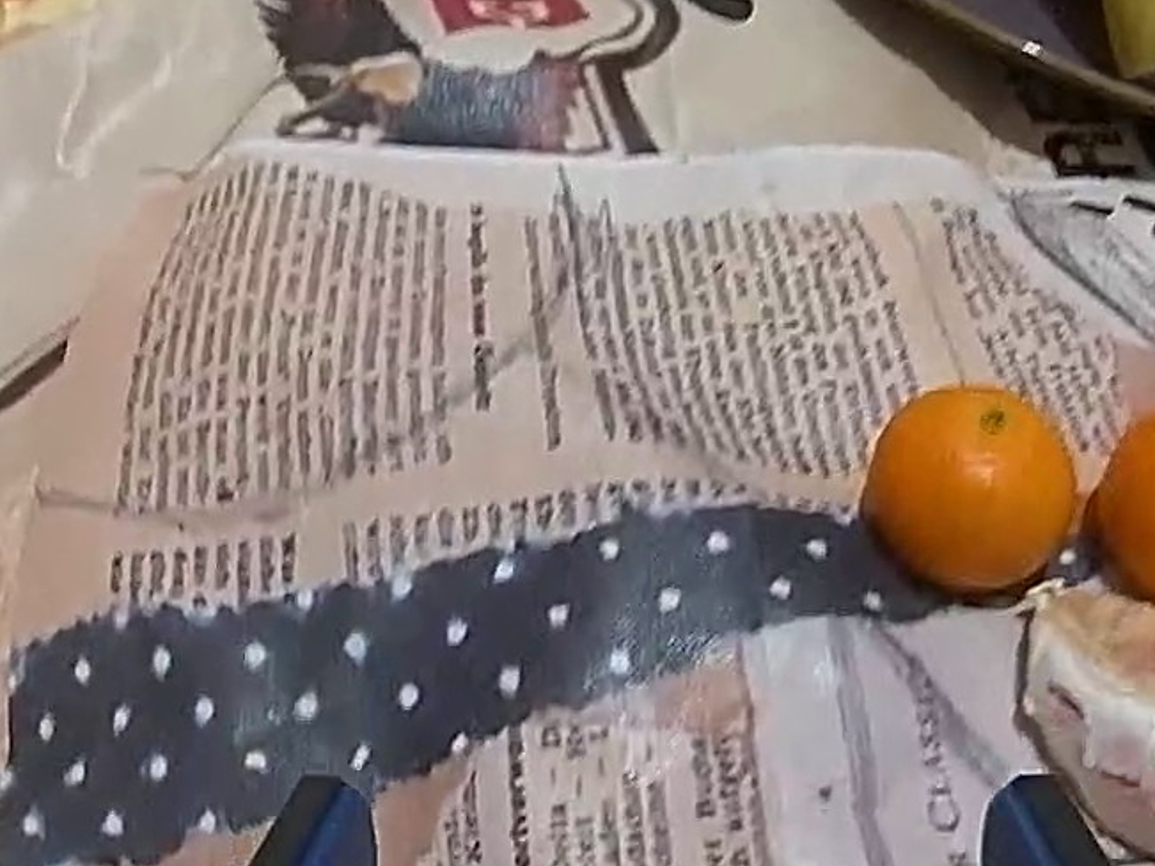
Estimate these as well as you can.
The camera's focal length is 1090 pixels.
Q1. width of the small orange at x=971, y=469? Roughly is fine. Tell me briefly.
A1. roughly 3 centimetres

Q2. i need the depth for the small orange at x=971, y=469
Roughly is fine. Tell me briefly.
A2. The small orange at x=971, y=469 sits about 16 centimetres away.

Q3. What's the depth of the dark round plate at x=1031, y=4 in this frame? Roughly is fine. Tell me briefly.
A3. It's 28 centimetres away.

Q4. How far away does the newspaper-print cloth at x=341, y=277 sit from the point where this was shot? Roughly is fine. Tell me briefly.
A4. 19 centimetres or so.

